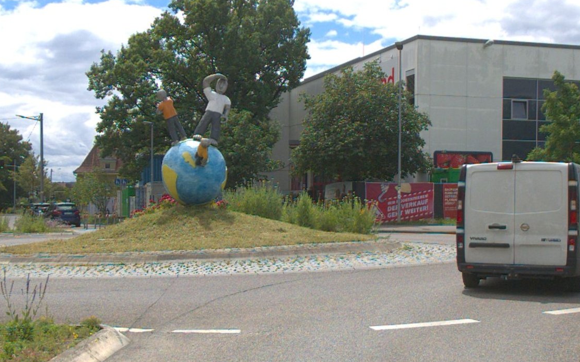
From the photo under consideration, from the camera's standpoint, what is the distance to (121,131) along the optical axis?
6115 centimetres

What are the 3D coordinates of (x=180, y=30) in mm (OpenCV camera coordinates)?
(-7998, -10448, 61145)

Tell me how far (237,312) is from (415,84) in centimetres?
3969

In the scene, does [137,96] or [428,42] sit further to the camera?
[137,96]

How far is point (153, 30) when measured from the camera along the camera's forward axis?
6381 cm

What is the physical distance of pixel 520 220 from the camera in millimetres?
12480

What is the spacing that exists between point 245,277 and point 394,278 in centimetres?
265

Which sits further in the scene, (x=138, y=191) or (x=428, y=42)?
(x=138, y=191)

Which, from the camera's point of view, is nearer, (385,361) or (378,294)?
(385,361)

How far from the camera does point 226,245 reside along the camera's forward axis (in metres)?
18.8

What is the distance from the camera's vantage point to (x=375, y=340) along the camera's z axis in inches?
346

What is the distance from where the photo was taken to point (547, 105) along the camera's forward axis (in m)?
43.7

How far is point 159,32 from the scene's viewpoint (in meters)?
60.9

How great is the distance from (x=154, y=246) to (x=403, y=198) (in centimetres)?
2421

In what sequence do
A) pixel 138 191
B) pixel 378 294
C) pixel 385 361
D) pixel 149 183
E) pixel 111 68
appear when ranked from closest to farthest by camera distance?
1. pixel 385 361
2. pixel 378 294
3. pixel 111 68
4. pixel 149 183
5. pixel 138 191

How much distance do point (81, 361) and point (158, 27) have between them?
58.4 m

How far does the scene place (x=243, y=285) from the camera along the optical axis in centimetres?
1372

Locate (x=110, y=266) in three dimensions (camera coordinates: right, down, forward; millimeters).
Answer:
(-3730, 1688, 17261)

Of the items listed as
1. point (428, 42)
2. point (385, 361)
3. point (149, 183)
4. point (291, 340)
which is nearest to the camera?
point (385, 361)

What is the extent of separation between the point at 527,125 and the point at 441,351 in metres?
45.1

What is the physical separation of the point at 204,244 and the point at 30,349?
11.4 meters

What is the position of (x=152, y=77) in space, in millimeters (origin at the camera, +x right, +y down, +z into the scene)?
(-10816, -7790, 66051)

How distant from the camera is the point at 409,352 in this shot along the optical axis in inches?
325
